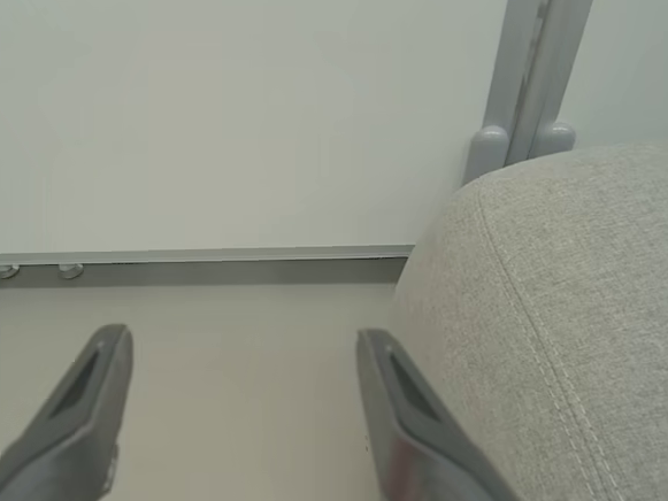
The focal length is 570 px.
Which is the more distant of the spot at <312, 325> and the spot at <553, 365>?
a) the spot at <553, 365> b) the spot at <312, 325>
b
please estimate depth for the spot at <596, 33>
a) 64.6 cm b) 130.3 cm c) 32.1 cm d) 15.9 cm
a
What's the z-distance of the spot at <321, 295> from the camera?
a) 84.3 cm b) 185.1 cm
a
what depth is the spot at <528, 352> at
a) 59.4 cm b) 28.9 cm
b
How distant is the spot at <553, 365> from the spot at <321, 295>?
a) 58.0 cm b) 33.8 cm c) 170.6 cm d) 99.5 cm
a
